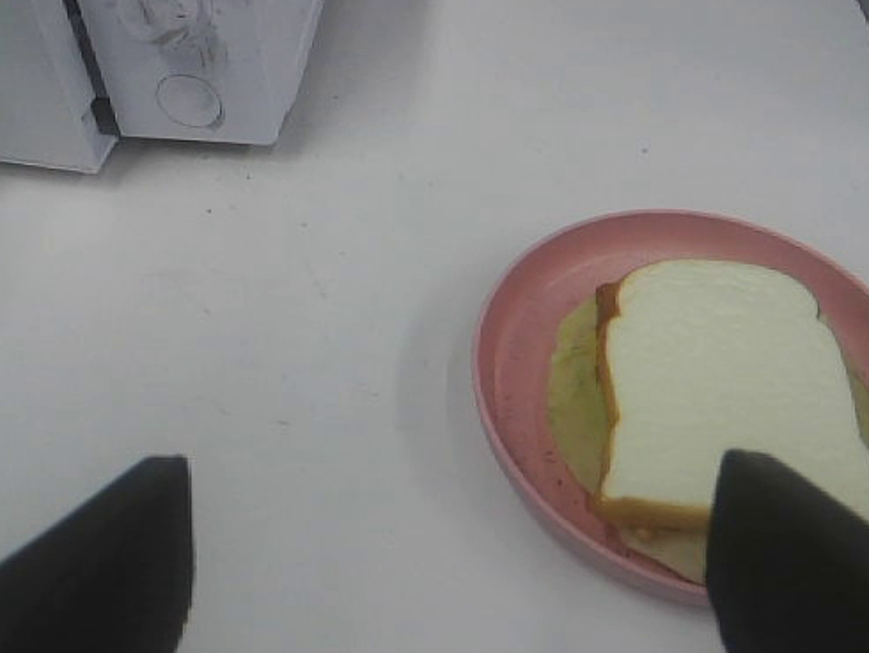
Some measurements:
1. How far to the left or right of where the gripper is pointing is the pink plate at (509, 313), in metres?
0.035 metres to the right
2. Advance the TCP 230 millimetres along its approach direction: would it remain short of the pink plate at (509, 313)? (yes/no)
yes
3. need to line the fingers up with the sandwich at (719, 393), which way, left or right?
right
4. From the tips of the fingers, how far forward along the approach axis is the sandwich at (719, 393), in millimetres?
228 millimetres
